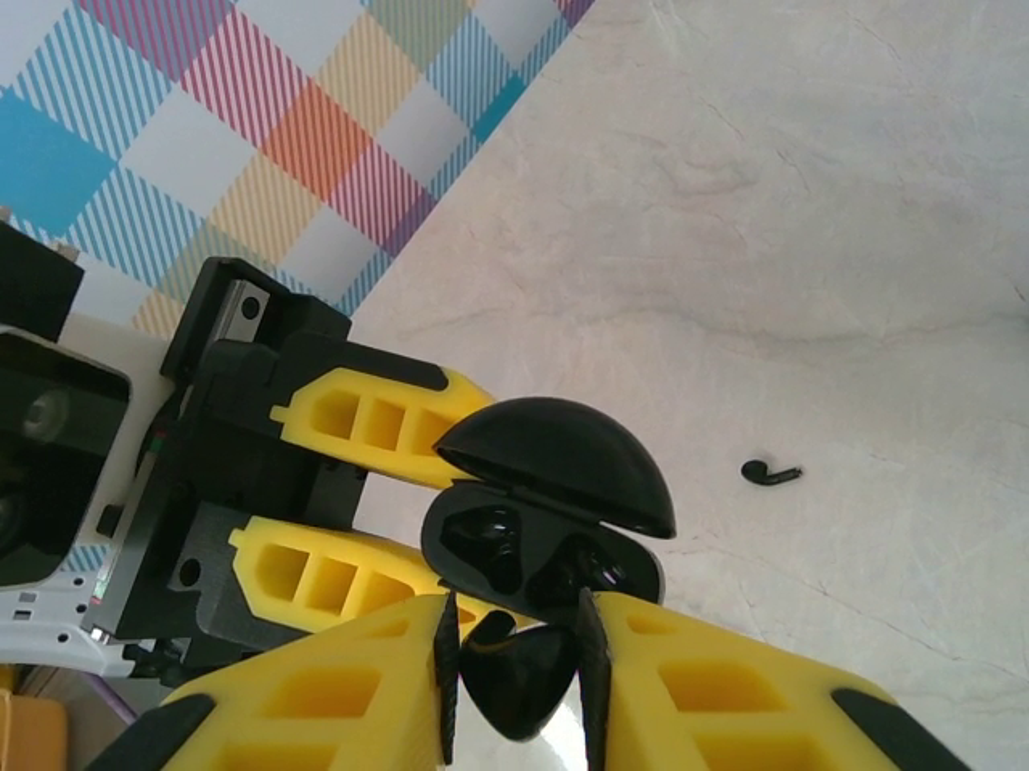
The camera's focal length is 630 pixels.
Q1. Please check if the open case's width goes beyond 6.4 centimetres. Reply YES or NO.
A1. NO

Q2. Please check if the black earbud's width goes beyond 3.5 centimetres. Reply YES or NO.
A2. NO

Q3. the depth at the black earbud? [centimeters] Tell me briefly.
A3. Roughly 8.8 centimetres.

